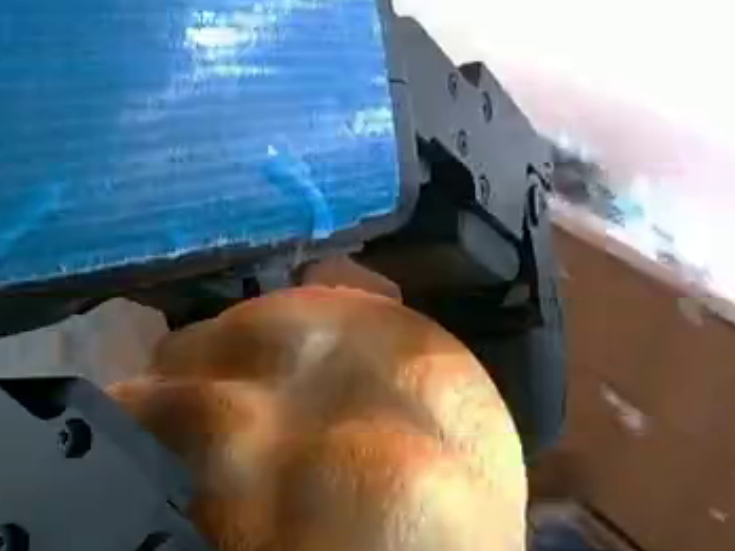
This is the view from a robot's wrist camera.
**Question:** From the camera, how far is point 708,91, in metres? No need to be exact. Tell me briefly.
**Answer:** Maybe 2.0 m.

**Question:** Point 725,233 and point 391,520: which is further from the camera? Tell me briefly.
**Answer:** Point 725,233 is more distant.

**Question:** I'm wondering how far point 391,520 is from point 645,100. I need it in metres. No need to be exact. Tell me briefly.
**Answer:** Around 2.2 m, point to point.

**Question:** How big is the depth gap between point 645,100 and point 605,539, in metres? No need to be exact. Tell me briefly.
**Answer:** Just about 0.3 m.

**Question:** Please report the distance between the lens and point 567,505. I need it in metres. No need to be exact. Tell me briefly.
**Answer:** Close to 1.9 m.

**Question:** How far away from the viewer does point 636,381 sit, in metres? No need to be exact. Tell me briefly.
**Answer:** Approximately 1.8 m.

